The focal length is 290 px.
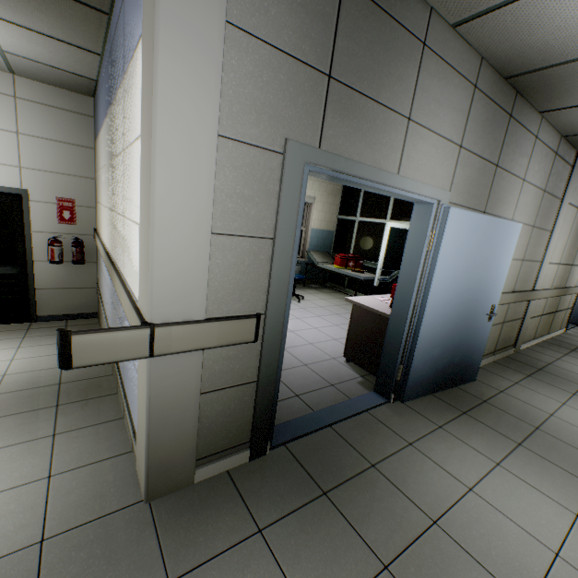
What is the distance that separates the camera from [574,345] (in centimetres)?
612

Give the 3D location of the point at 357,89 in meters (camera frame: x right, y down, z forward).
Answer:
(0.43, -1.27, 1.88)

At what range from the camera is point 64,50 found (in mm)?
3379

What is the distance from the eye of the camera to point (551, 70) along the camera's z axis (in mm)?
2554

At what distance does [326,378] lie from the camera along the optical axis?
3.48m

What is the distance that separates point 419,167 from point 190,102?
6.19ft

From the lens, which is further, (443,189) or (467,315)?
(467,315)

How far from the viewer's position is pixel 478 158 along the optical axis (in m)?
2.92

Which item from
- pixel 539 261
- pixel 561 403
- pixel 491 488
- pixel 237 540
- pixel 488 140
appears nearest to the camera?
pixel 237 540

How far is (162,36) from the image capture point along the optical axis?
1231mm

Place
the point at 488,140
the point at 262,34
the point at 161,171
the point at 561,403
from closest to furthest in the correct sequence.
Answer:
1. the point at 161,171
2. the point at 262,34
3. the point at 488,140
4. the point at 561,403

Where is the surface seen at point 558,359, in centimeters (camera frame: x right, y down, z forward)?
(468, 123, 512)

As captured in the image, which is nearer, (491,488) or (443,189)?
(491,488)

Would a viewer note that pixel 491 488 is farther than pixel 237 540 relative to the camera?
Yes

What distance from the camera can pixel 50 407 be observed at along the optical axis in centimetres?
268

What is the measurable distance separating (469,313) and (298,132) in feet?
9.28

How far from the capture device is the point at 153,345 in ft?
4.97

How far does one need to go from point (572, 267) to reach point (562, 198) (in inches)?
92.1

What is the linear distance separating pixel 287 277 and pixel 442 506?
1887mm

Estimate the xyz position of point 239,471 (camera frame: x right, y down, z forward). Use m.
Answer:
(-0.35, 1.28, 2.07)

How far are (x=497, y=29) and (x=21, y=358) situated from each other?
19.1 ft

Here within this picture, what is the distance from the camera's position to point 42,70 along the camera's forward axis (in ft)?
13.3

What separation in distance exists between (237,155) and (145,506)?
2.09 m
